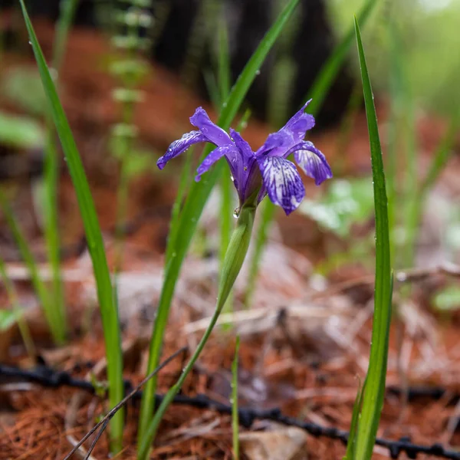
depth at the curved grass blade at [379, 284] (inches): 7.2
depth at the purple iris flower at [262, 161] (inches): 7.1
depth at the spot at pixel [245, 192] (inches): 7.5
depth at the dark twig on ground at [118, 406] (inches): 7.4
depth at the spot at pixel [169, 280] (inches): 8.2
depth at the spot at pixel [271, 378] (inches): 11.1
